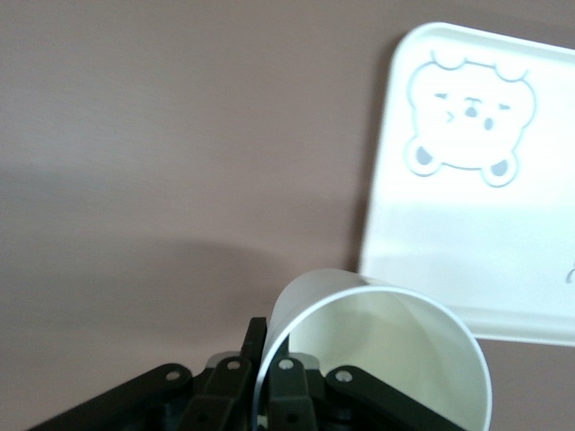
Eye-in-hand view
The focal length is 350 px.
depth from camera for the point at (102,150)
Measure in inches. The camera is 9.1 inches from the point at (102,150).
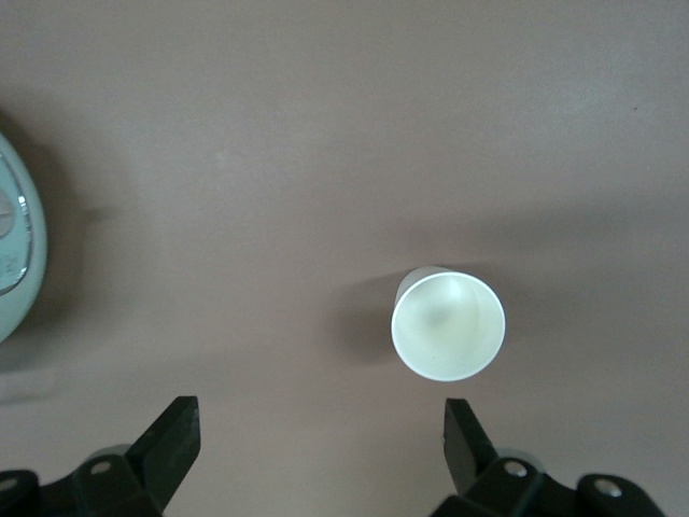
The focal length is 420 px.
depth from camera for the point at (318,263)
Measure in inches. The camera is 14.4 inches from the point at (318,263).
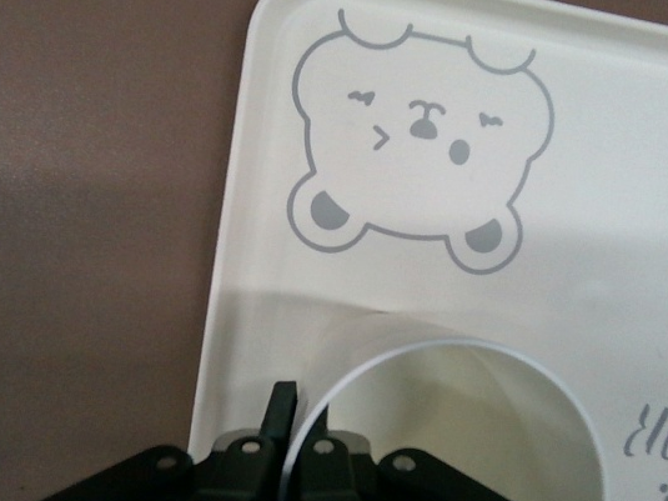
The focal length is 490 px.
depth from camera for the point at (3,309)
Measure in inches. The camera is 7.0 inches from the point at (3,309).
